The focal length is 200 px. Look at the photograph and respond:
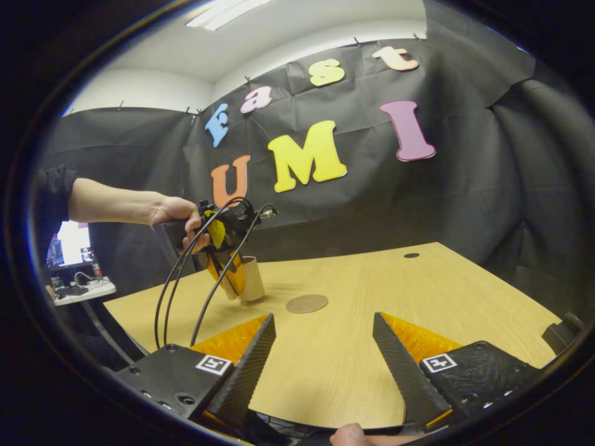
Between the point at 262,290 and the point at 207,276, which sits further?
the point at 207,276

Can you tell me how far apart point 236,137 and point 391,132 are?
86.9 centimetres

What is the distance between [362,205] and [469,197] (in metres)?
0.42

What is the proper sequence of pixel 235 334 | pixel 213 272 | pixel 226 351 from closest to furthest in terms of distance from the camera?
pixel 226 351, pixel 235 334, pixel 213 272

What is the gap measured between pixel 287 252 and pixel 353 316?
23.79 inches

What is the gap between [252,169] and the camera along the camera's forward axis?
3.193 ft

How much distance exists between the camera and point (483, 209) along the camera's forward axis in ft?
1.54

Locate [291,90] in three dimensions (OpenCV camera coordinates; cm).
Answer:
(-6.7, -84.9, 87.8)

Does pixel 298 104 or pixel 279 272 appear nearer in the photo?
pixel 279 272

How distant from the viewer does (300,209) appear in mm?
832

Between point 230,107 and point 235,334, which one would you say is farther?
point 230,107

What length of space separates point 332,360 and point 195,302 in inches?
17.24

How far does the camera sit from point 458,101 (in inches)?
17.88

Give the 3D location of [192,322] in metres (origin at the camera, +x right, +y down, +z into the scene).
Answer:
(-0.241, 0.241, 0.338)

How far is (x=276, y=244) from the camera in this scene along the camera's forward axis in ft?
2.94

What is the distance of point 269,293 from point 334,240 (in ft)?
1.31

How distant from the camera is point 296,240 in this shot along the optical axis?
0.85m

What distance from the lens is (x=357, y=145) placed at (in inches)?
27.78

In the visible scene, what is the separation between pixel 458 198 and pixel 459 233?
148 mm

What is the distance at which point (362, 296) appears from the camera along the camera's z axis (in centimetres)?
35.8

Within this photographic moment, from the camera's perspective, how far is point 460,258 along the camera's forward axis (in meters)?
0.39

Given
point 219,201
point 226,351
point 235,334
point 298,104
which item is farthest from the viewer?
point 219,201

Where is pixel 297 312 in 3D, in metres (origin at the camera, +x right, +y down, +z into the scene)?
(-0.004, 0.194, 0.345)
